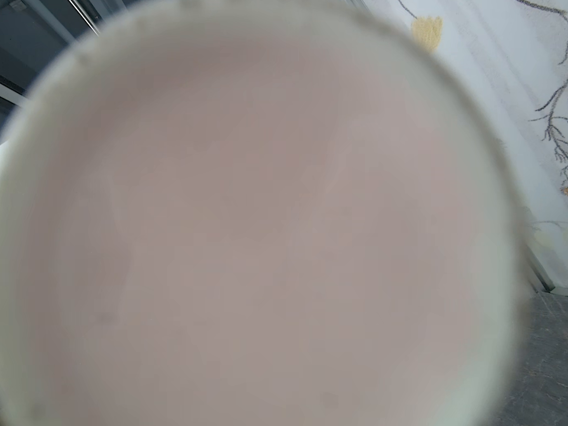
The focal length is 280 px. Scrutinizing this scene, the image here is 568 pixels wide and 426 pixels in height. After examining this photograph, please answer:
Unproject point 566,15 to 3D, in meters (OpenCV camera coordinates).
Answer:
(0.373, -0.247, 0.413)

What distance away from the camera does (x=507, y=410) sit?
1.642 ft

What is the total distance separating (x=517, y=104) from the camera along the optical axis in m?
0.52

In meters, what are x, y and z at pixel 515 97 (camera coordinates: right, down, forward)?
(0.391, -0.184, 0.522)

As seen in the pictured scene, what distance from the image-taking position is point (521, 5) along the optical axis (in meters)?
0.44

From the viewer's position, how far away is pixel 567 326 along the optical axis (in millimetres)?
575

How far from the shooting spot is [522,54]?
0.48 metres

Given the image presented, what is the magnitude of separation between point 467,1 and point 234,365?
2.092 ft

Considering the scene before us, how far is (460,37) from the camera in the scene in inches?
20.88

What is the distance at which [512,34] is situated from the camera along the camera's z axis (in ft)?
1.55

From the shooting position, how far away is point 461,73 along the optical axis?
563 millimetres

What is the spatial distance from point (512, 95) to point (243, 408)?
64.7cm

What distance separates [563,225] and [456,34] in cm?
38.8

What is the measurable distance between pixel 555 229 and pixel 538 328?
7.12 inches

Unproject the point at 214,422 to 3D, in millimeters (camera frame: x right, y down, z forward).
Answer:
(-17, 48, 68)

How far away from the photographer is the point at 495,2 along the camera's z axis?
46.6 cm
